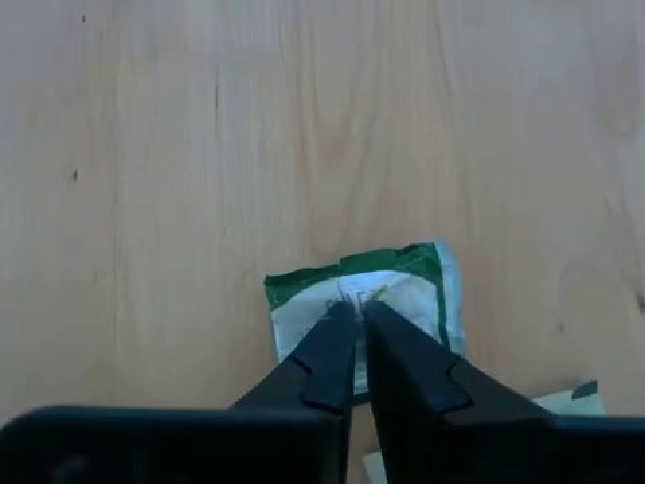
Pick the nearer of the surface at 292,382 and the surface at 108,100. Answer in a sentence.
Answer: Between the surface at 292,382 and the surface at 108,100, the lens is nearest to the surface at 292,382.
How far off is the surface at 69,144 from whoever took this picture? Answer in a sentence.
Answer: From the lens, the surface at 69,144 is about 10.6 centimeters away.
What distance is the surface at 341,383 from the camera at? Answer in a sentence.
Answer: The surface at 341,383 sits 6.6 centimeters from the camera.
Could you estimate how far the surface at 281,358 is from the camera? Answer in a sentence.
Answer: The distance between the lens and the surface at 281,358 is 9.9 centimeters.
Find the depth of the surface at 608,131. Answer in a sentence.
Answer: In this image, the depth of the surface at 608,131 is roughly 12.3 centimeters.
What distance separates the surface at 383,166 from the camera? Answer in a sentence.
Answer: The surface at 383,166 appears at a camera distance of 11.4 centimeters.
